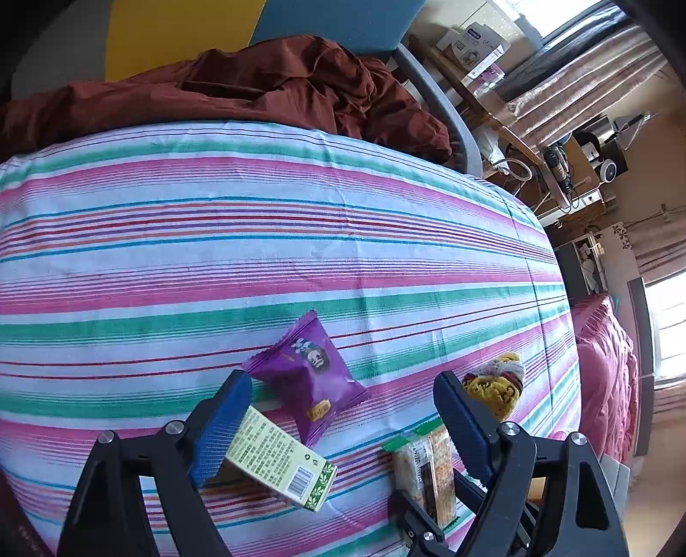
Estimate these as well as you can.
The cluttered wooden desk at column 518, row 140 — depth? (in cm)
approximately 64 centimeters
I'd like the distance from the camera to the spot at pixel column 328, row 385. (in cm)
approximately 13 centimeters
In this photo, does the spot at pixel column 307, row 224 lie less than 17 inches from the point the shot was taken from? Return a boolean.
true
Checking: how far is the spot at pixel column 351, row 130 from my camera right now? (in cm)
approximately 37 centimeters
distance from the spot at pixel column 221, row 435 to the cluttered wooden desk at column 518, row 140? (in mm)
approximately 974 millimeters
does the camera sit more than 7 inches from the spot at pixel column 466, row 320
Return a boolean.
true
